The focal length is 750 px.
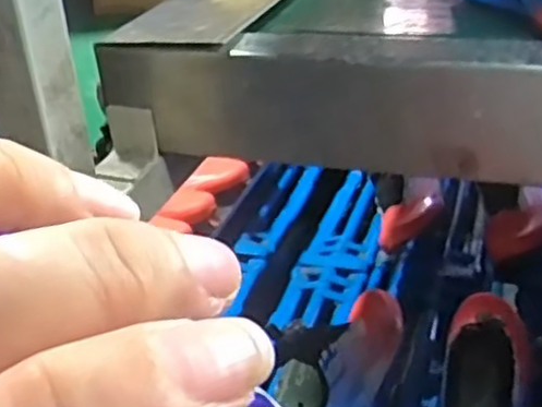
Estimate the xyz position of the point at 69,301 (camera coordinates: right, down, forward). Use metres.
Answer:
(-0.022, 0.011, 0.081)

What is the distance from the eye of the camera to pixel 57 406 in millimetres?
63

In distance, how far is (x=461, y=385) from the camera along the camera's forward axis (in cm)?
68.1

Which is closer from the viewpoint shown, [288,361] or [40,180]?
[40,180]

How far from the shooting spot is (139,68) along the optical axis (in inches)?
20.28

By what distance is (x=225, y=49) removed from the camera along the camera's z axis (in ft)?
1.602

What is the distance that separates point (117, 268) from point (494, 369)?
0.654m

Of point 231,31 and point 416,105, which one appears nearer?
point 416,105

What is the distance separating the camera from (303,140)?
51.1 cm

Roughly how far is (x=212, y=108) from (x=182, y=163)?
82 millimetres

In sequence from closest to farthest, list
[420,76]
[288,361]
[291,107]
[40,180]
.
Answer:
[40,180], [420,76], [291,107], [288,361]

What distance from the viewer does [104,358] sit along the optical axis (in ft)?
0.221

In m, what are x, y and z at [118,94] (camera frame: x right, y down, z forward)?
(-0.110, -0.078, 0.532)

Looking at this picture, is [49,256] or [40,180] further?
[40,180]

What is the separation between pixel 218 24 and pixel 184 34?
0.027 metres

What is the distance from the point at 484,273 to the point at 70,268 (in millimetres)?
914

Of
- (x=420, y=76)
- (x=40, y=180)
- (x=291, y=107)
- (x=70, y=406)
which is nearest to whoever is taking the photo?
(x=70, y=406)

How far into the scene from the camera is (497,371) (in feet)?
2.261

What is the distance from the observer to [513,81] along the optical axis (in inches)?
17.23

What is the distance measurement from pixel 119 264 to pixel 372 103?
40.2 cm

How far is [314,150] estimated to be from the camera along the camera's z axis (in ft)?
1.678

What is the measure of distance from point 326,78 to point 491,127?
0.104 m

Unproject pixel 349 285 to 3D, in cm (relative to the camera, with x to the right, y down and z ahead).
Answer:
(9.8, 10.4, 96.3)
